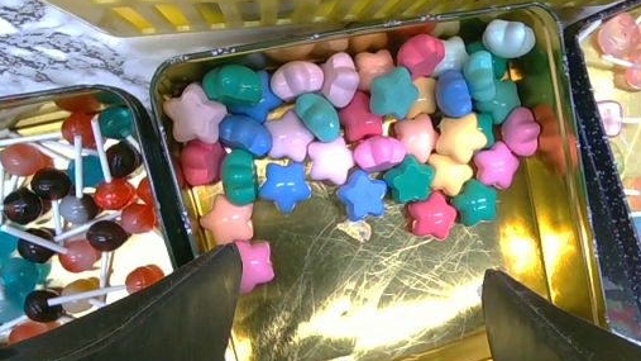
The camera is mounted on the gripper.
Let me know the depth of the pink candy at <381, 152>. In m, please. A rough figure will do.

Somewhere near 0.23 metres.

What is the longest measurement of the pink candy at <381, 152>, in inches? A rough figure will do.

I'd put the pink candy at <381, 152> at 1 inch.

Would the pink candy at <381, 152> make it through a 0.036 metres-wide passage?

yes

